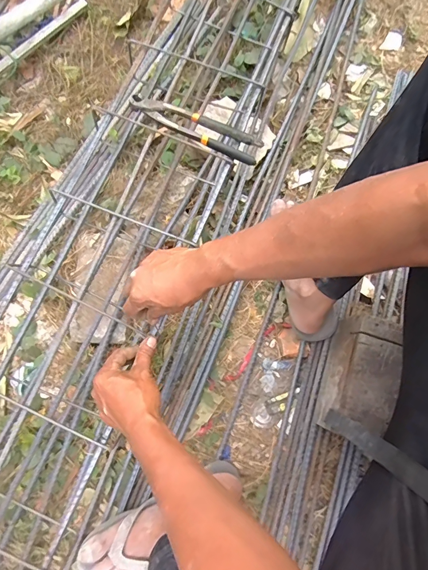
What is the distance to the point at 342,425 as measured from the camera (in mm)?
490

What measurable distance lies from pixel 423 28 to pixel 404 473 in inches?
38.23

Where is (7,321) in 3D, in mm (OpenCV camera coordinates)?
(-394, 71, 673)

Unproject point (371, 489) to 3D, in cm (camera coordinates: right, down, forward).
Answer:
(15.8, 20.5, 35.5)

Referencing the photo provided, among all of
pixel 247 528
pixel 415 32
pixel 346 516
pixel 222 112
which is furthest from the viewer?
pixel 415 32

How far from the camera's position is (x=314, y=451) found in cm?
61.7

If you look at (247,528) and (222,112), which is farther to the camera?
(222,112)

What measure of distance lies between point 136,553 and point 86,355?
0.319m

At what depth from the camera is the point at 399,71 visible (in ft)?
2.589

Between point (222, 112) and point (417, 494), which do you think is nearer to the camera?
point (417, 494)

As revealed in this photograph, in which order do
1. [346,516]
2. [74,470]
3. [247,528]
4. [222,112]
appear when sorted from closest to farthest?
[247,528]
[346,516]
[74,470]
[222,112]

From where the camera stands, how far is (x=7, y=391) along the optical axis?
2.083 ft

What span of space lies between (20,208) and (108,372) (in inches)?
18.67

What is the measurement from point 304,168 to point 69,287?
1.771 ft

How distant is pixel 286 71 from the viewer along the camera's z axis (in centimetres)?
80.9

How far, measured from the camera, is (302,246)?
0.321 m

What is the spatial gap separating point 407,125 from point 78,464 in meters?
0.686

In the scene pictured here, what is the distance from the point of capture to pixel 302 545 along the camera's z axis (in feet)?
1.917

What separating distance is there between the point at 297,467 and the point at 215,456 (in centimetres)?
14.5

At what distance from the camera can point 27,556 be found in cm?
57.6

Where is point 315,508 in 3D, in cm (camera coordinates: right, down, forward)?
(17.2, 37.8, 59.8)

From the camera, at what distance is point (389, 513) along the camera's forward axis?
0.318 metres

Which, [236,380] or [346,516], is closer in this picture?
[346,516]
